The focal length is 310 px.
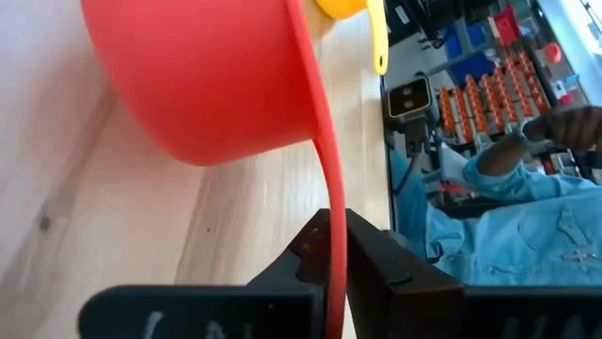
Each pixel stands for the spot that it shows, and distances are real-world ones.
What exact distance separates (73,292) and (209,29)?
3.44 inches

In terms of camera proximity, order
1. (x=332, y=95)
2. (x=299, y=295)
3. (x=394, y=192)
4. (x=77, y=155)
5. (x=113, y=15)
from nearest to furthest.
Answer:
(x=299, y=295) < (x=113, y=15) < (x=77, y=155) < (x=332, y=95) < (x=394, y=192)

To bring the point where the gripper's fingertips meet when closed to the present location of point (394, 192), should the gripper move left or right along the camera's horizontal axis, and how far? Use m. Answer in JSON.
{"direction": "right", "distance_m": 0.084}

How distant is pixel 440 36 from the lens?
70.9 centimetres

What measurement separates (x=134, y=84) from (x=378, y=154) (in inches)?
10.31

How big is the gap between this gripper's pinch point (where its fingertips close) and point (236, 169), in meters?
0.069

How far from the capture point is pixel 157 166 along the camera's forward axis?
0.125 metres

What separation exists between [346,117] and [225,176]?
16.1cm

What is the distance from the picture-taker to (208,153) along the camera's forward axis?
99 millimetres

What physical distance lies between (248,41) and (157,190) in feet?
0.244

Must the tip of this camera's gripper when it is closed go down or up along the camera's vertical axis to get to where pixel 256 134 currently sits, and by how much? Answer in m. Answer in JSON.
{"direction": "up", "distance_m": 0.031}

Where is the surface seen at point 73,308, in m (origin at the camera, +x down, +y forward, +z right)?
(0.041, 0.091, -0.069)

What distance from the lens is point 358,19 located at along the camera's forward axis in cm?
39.4

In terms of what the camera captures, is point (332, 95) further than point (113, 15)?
Yes

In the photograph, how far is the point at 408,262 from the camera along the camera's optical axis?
0.067 metres

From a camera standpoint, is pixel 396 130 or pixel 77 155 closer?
pixel 77 155

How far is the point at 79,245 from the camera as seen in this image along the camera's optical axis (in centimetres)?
9.6

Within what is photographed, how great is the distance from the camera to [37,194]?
9.2cm

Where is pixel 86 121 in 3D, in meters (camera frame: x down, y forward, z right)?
(-0.018, 0.108, -0.078)

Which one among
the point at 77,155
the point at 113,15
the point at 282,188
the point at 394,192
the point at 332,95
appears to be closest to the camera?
the point at 113,15

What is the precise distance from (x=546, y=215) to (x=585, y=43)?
2.796 m

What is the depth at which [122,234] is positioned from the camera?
4.21 inches

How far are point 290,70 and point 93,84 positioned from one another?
3.26 inches

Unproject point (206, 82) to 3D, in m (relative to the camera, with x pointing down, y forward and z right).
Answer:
(-0.024, 0.082, -0.026)

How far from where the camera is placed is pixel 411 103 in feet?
1.037

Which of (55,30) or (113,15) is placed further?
(55,30)

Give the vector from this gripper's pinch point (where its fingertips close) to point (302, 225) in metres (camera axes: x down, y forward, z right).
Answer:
(0.013, 0.077, -0.011)
